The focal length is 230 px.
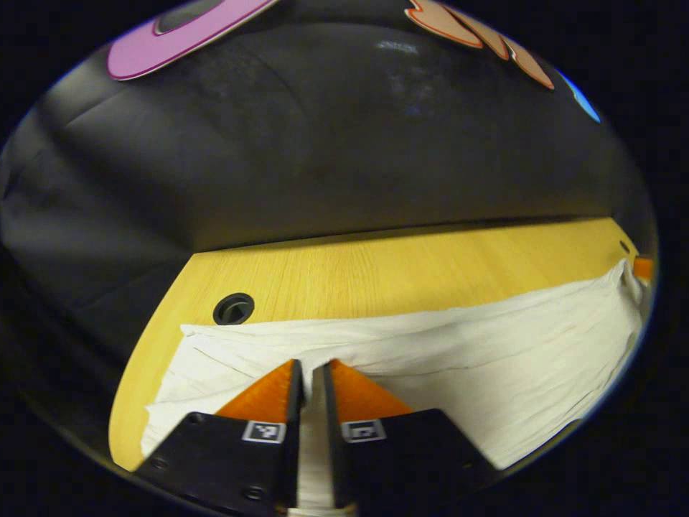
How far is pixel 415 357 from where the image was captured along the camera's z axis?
0.455 feet

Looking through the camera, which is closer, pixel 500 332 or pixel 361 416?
pixel 361 416

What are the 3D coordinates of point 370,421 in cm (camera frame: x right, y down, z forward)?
(1.3, 7.0, 6.6)

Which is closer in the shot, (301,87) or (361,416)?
(361,416)

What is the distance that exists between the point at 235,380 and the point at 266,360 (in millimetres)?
35

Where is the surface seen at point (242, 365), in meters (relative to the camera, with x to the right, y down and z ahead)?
(-0.078, 0.098, 0.151)

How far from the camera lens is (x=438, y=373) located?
12.8cm

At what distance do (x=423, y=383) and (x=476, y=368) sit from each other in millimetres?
41

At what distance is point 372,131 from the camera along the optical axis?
0.563ft

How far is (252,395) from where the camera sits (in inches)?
3.39

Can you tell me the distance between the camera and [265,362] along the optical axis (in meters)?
0.152

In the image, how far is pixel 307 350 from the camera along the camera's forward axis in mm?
154

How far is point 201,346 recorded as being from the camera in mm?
161

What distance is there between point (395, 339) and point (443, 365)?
0.042 m

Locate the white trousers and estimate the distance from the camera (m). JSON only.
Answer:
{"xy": [463, 352], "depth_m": 0.135}

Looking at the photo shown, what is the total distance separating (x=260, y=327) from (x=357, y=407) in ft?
0.386

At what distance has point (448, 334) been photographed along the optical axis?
5.80 inches
